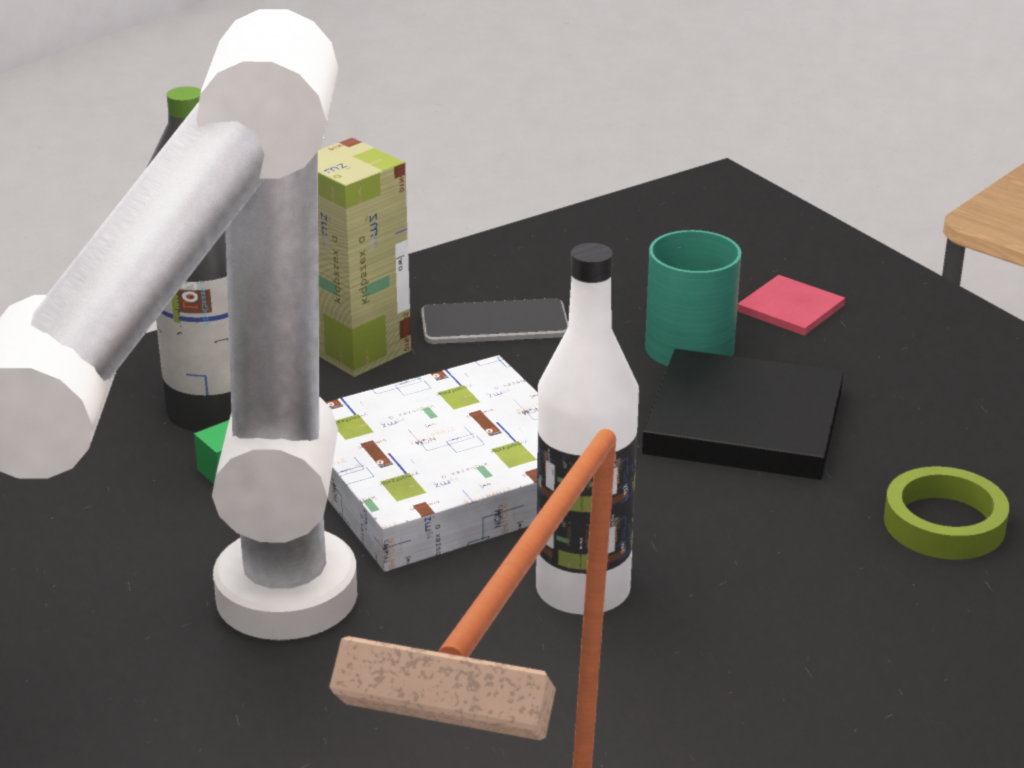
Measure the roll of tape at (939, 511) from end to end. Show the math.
Actual size: about 9.8 cm
Edges: (886, 504), (1006, 521)
Size in pixels = sqrt((1006 - 886)^2 + (521 - 504)^2) = 121 px
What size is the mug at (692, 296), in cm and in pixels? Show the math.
Actual size: about 12.1 cm
Edges: (690, 350), (696, 230)
Size in pixels = sqrt((696 - 690)^2 + (350 - 230)^2) = 120 px
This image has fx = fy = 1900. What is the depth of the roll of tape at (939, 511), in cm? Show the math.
Depth = focal length * actual size / size in pixels = 1900 * 9.8 / 121 = 153.9 cm
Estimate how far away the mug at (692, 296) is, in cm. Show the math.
Depth = focal length * actual size / size in pixels = 1900 * 12.1 / 120 = 191.6 cm
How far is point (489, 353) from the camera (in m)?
1.841
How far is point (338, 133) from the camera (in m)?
4.140
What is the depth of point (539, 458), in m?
1.453
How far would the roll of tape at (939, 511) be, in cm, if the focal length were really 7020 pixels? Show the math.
Depth = focal length * actual size / size in pixels = 7020 * 9.8 / 121 = 568.6 cm
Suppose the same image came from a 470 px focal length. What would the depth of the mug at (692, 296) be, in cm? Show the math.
Depth = focal length * actual size / size in pixels = 470 * 12.1 / 120 = 47.4 cm
